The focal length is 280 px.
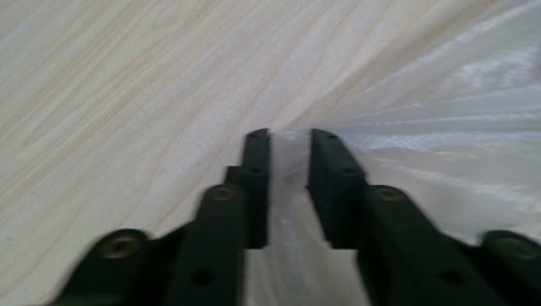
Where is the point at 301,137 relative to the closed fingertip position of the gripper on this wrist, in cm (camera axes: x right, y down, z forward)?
(0.4, -0.9, 1.0)

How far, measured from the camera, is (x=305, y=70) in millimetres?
132

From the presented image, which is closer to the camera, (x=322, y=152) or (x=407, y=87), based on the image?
(x=322, y=152)

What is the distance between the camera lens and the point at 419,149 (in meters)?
0.122

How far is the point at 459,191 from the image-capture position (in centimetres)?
11.8

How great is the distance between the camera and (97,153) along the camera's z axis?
0.455 feet

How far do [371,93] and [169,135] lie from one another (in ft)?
0.322

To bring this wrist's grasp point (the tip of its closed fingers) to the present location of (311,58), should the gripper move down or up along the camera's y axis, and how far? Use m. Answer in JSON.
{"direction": "up", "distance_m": 0.047}

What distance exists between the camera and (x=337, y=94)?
0.129 meters

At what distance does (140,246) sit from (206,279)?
1.9 cm

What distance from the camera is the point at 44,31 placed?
149 mm

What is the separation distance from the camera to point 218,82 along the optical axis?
0.443 feet

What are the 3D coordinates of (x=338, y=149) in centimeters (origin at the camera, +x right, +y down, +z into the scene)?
(2.2, -0.1, 9.0)

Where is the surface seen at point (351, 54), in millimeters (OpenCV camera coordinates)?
(38, -47, 130)

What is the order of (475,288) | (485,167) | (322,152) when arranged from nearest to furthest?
(475,288) < (322,152) < (485,167)

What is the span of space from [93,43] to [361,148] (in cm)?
14.7

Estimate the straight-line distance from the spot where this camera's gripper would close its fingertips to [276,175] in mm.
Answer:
11

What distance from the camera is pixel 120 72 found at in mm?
142

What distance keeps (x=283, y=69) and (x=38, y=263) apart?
15.5 cm

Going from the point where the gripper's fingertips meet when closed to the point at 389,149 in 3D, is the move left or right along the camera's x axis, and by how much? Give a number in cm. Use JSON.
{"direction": "right", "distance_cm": 4.3}

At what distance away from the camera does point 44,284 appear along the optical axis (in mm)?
136

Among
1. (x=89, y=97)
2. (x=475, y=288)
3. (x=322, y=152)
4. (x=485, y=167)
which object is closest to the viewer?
(x=475, y=288)

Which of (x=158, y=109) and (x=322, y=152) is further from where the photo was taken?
(x=158, y=109)

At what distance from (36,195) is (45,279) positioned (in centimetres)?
4.2

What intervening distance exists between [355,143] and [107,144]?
120 millimetres

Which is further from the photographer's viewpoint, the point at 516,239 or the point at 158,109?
the point at 158,109

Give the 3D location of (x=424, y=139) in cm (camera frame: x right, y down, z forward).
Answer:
(6.8, -0.6, 12.2)
